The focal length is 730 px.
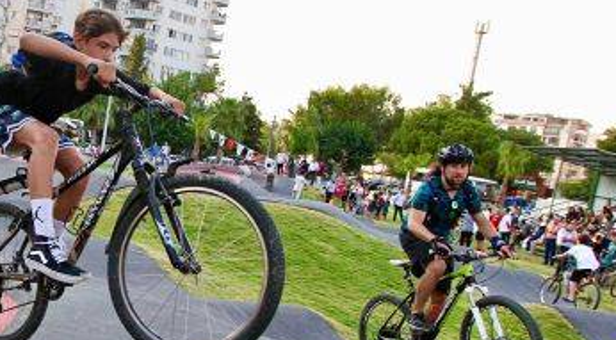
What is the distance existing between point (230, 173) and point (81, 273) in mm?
44708

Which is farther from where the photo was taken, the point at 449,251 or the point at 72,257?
the point at 449,251

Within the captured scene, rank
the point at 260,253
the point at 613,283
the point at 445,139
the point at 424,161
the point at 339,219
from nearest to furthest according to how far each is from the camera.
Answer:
the point at 260,253
the point at 339,219
the point at 613,283
the point at 424,161
the point at 445,139

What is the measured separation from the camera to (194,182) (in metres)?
3.93

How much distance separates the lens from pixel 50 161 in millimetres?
4259

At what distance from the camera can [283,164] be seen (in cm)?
6765

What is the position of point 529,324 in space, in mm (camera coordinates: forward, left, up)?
(6004, -1796, -1258)

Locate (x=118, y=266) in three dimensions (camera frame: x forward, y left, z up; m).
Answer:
(4.10, 1.07, -0.54)

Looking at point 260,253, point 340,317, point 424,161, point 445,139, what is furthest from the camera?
point 445,139

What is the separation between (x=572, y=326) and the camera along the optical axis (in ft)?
43.4

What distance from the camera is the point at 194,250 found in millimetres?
3933

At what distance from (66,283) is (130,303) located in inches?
14.9

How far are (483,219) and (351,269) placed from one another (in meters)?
8.90

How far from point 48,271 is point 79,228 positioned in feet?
1.47

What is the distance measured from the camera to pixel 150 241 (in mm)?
3921

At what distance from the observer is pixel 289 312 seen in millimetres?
8781

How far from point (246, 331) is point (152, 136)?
1.26 m

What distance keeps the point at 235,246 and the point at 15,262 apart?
5.45ft

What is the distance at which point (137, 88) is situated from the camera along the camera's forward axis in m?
4.06

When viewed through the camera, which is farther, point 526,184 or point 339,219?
point 526,184

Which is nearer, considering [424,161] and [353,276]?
[353,276]

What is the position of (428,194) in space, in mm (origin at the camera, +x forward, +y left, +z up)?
(6380, -1039, -216)

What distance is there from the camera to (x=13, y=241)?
4.78m
